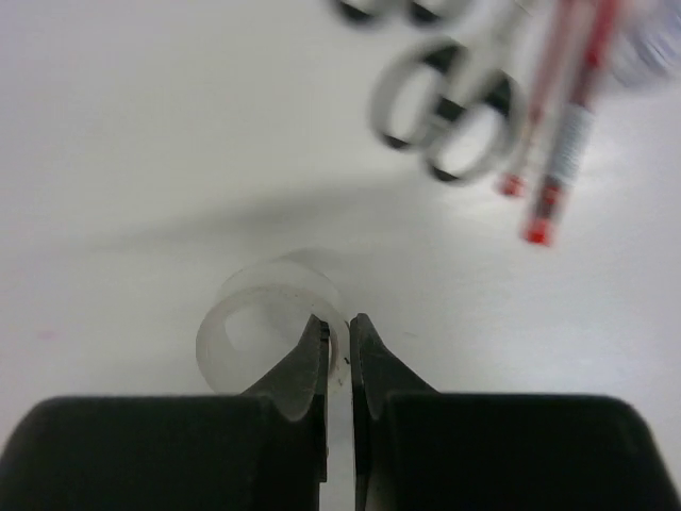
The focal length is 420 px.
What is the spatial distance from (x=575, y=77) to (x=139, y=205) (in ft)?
0.688

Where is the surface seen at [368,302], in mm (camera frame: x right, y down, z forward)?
(11, 21, 201)

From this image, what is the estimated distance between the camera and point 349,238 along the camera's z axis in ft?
0.650

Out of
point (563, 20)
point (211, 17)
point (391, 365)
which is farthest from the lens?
point (211, 17)

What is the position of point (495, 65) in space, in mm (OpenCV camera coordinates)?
(64, -83, 178)

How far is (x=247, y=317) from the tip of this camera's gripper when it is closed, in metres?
0.077

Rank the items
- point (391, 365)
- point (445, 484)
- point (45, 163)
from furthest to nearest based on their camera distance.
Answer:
1. point (45, 163)
2. point (391, 365)
3. point (445, 484)

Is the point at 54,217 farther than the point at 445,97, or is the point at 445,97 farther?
the point at 54,217

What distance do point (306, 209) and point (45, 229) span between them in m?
0.145

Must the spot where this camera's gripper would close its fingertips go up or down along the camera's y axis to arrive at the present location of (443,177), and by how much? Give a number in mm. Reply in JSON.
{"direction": "up", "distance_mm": 60}

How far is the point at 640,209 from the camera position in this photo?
17.8 cm

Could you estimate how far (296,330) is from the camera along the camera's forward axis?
0.206 metres

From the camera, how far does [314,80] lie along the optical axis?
0.191 metres

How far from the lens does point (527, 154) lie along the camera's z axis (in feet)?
0.591

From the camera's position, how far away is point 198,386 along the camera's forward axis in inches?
8.67

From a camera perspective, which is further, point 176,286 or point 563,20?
point 176,286

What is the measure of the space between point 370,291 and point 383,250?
0.020m

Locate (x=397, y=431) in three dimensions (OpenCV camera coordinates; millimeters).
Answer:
(4, 15, 35)

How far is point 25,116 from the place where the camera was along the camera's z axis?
0.215 m

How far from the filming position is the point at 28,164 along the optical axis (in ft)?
0.716

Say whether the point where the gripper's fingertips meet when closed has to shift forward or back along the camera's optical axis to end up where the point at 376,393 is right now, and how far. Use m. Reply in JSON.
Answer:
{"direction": "back", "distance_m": 0.070}

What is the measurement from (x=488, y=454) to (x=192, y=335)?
0.683 ft

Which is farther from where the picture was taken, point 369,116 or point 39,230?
point 39,230

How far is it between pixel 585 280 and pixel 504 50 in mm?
106

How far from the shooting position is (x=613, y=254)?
18.2 centimetres

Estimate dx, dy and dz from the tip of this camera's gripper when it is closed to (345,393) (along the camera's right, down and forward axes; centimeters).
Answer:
(0.2, 4.4, 6.0)

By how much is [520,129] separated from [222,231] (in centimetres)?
14.5
